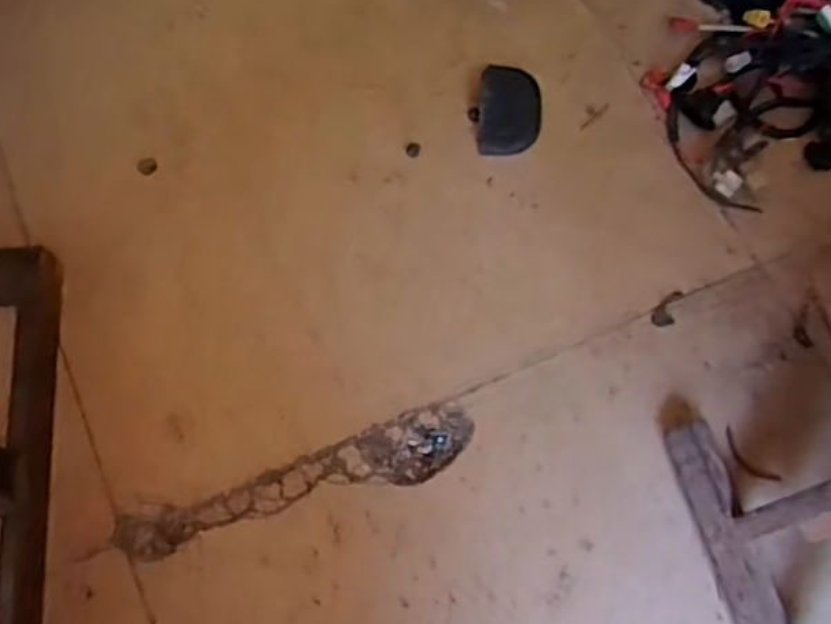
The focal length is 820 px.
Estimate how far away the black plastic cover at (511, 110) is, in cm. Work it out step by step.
Opposite edges: (505, 65), (505, 156)
Actual span ≈ 8.8 cm
Span in the image = 156 - 65 = 91 px
Distance = focal length · actual span / span in the image = 820 · 8.8 / 91 = 79.3 cm
